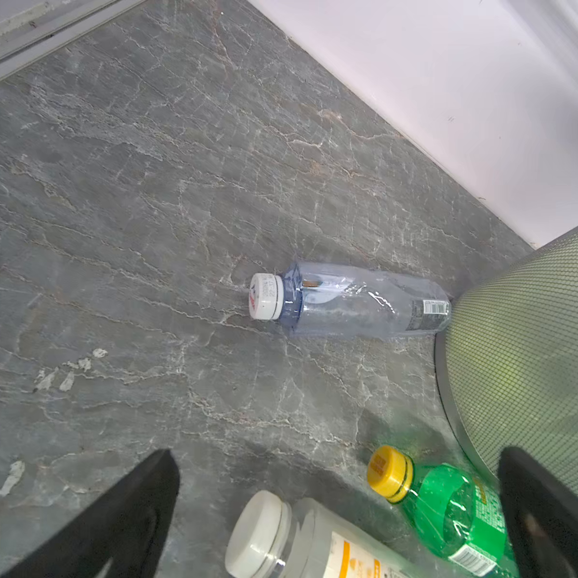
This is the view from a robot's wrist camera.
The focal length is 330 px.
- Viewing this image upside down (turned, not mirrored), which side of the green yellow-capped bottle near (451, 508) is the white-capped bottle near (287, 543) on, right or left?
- Right
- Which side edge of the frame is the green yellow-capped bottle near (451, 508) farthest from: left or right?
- Left
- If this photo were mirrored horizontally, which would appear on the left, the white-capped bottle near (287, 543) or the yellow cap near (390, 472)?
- The yellow cap
